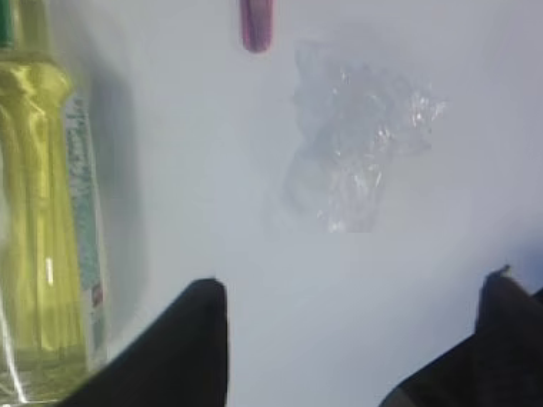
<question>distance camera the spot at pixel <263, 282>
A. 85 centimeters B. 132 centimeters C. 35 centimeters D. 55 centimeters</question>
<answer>C.</answer>
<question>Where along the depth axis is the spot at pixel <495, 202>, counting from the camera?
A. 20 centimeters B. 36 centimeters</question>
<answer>B.</answer>
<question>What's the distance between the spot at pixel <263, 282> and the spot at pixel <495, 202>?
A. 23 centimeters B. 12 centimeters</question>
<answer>B.</answer>
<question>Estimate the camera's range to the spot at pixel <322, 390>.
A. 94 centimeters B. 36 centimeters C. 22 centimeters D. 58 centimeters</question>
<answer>B.</answer>
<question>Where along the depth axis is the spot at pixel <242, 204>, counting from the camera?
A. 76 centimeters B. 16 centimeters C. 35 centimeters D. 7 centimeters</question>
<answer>C.</answer>
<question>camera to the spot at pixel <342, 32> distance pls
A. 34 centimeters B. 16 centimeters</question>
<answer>A.</answer>
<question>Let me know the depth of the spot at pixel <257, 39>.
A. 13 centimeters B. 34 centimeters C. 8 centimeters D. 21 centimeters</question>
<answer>B.</answer>
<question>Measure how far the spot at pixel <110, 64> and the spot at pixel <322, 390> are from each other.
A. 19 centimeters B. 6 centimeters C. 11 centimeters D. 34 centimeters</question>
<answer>A.</answer>
